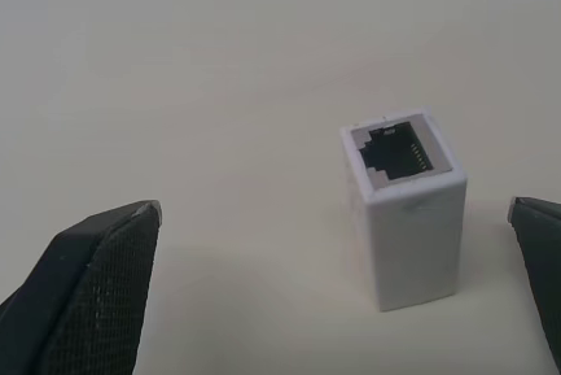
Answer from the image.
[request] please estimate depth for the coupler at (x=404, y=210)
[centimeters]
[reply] The camera is 9.2 centimeters from the coupler at (x=404, y=210).
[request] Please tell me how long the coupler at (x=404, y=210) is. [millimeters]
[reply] Roughly 39 millimeters.
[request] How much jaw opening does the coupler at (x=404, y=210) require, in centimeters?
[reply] It's about 1.9 centimeters across.
